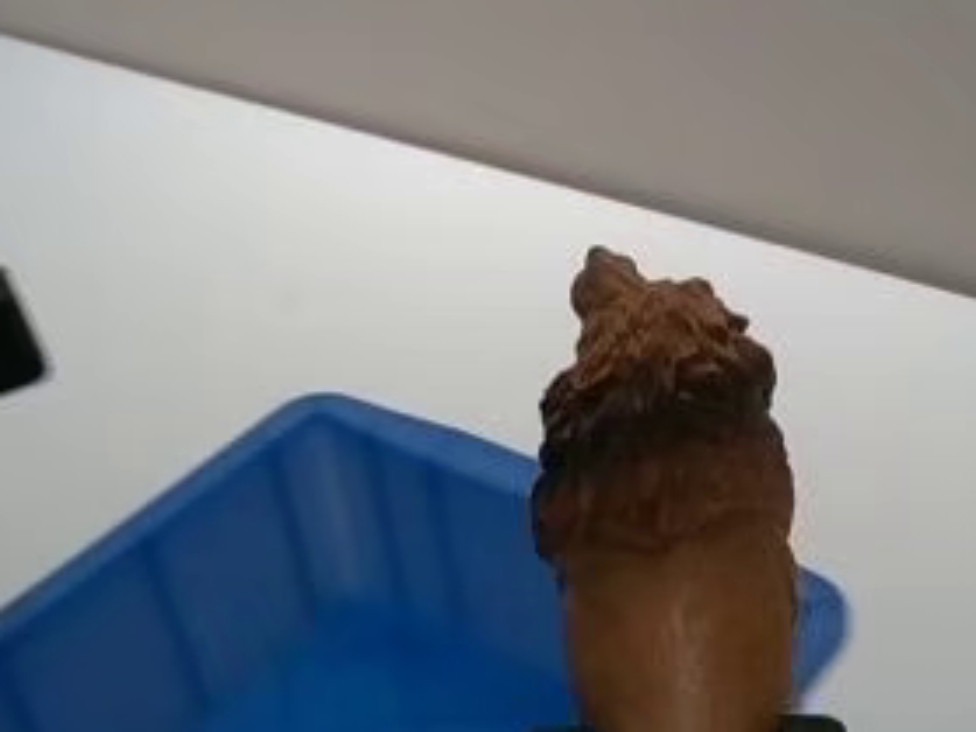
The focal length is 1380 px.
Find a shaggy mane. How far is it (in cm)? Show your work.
Pixel: (659, 397)
Edge pixels: (544, 408), (773, 380)
Size in the image = √((773 - 544)² + (408 - 380)²) = 231 px
Real size ≈ 2.9 cm
Distance from the camera = focal length · real size / size in the image = 1380 · 2.9 / 231 = 17.3 cm
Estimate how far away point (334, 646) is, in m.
0.411
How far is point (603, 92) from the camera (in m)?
0.620
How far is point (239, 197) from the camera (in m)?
0.654
